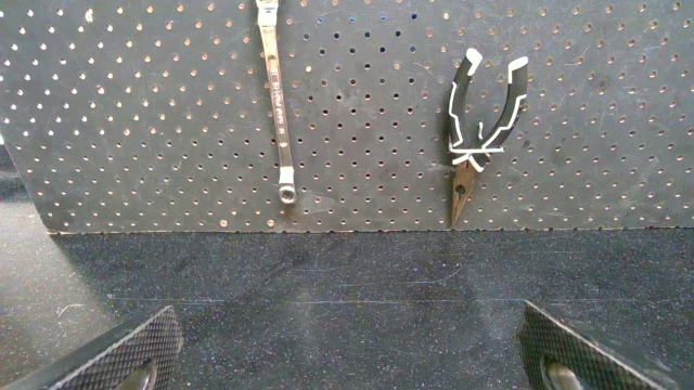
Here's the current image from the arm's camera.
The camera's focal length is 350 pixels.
Give the distance from the end effector fingertips to the long wrench at x=285, y=153.
Answer:
0.250m
How far forward of the tool tip is the pegboard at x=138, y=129, along the tool axis?
Answer:
0.247m
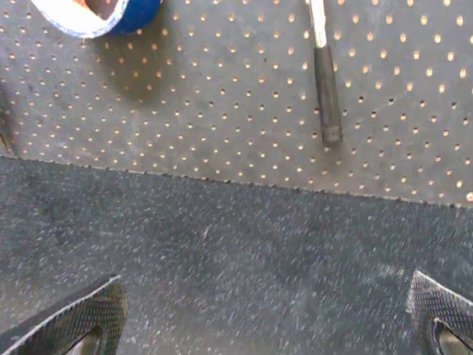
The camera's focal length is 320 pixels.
Give the distance from the end effector fingertips to the pegboard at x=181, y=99.
Answer:
0.264m
How far forward of the tool tip is the tape roll, along the tool axis?
Answer:
0.230m
